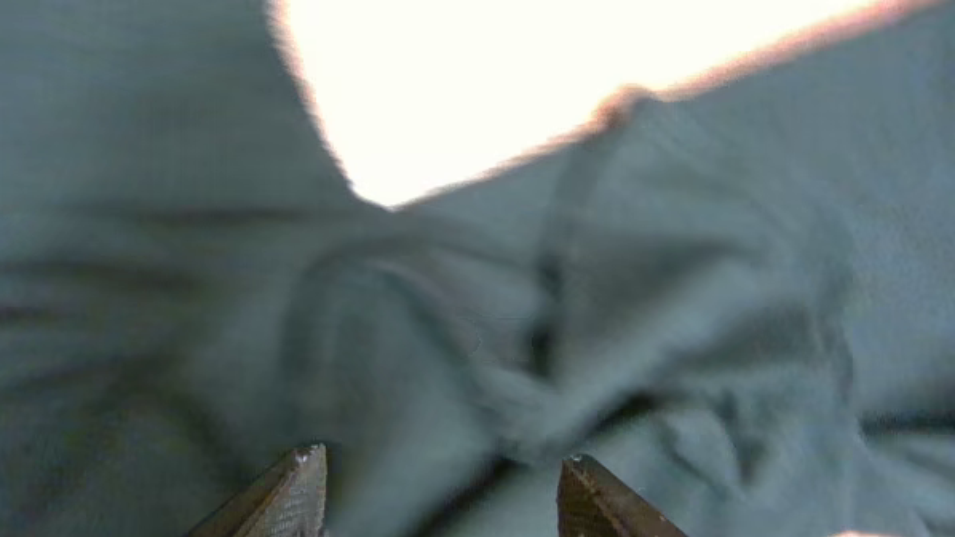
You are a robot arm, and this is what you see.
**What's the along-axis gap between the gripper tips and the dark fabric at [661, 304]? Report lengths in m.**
Roughly 0.14 m

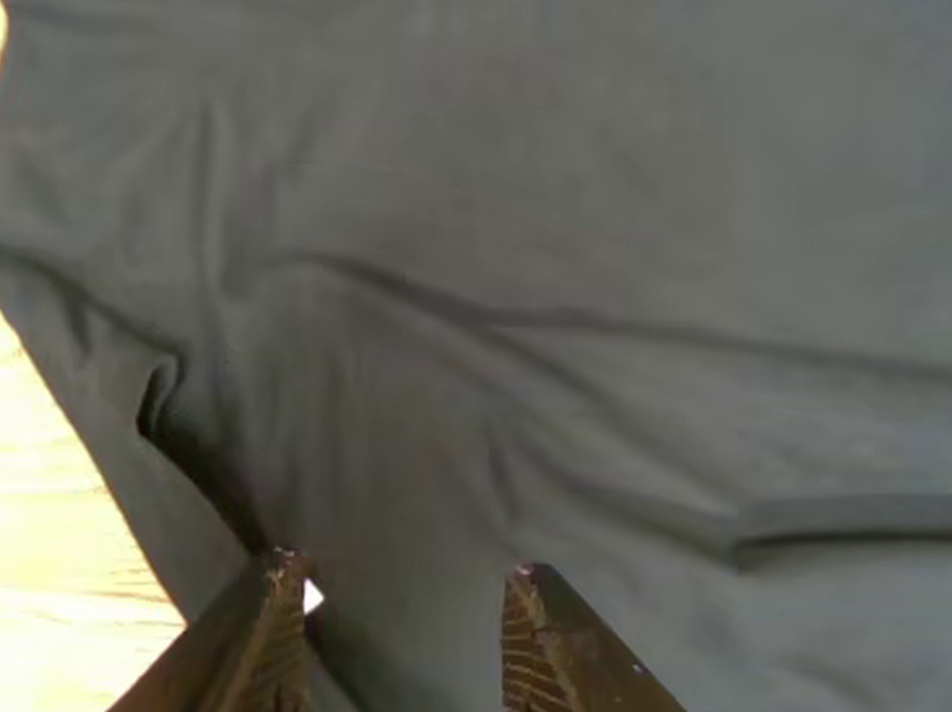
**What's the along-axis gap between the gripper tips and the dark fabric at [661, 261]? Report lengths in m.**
Roughly 0.24 m

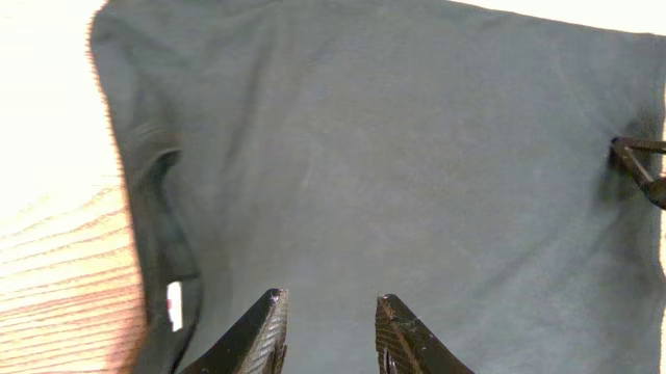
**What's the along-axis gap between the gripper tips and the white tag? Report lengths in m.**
Roughly 0.11 m

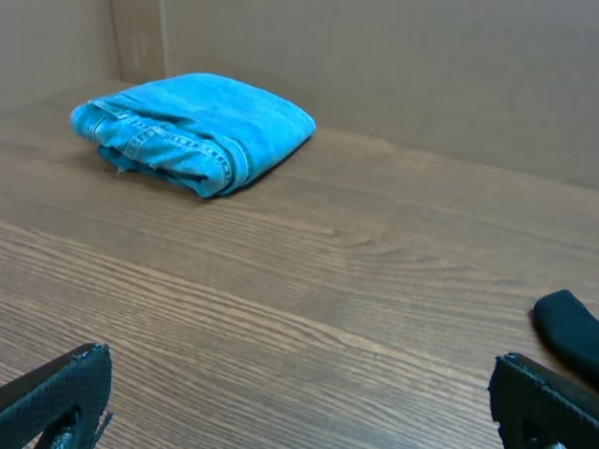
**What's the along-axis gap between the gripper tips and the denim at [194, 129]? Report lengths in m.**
Roughly 0.36 m

